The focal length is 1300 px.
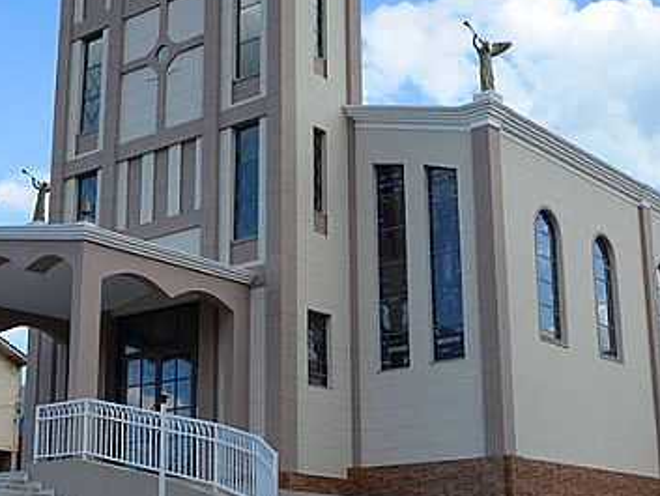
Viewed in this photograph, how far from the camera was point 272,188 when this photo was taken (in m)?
24.0

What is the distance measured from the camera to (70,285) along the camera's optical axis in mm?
22223

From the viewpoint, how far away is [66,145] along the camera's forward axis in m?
28.5

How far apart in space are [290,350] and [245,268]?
1761 mm

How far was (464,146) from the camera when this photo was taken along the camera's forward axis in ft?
80.2

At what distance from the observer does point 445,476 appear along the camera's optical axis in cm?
2312

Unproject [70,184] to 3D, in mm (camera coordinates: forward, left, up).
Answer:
(28174, 5658, 1386)

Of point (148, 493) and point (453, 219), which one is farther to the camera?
point (453, 219)

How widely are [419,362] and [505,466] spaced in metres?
2.60

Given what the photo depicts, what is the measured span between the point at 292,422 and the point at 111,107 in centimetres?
870

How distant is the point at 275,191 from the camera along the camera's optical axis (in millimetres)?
23871

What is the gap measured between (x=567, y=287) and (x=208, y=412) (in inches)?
300

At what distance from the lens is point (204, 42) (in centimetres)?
2625

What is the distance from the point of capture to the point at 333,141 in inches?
1003

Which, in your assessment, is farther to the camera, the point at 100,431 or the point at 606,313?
the point at 606,313

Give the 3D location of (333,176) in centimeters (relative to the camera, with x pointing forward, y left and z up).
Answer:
(2519, -7, 138)

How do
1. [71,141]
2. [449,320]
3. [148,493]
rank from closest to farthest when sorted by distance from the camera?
[148,493], [449,320], [71,141]

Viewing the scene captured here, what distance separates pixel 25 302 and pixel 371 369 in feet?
21.2

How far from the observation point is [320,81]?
2559 centimetres

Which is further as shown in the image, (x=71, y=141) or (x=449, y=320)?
(x=71, y=141)

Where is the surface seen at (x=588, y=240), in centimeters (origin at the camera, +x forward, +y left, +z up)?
(2736, -540, 16)

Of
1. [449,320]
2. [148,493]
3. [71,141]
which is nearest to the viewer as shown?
[148,493]

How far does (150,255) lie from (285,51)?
5.68 metres
